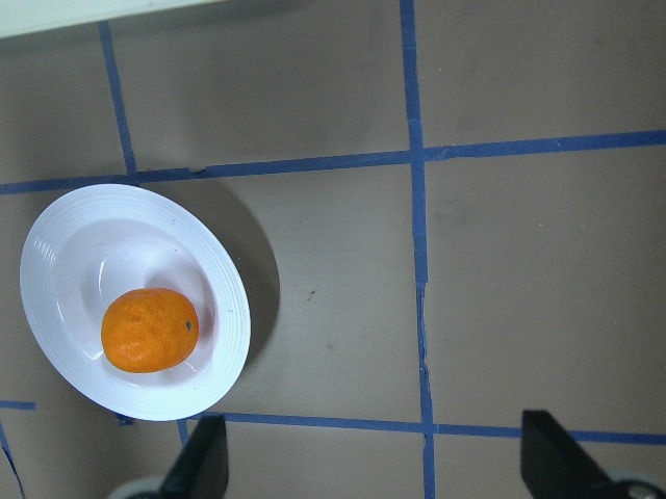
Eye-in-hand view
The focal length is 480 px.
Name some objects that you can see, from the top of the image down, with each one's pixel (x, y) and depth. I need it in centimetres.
1. white plate: [94, 244], 42.4 cm
2. orange fruit: [145, 330], 38.1 cm

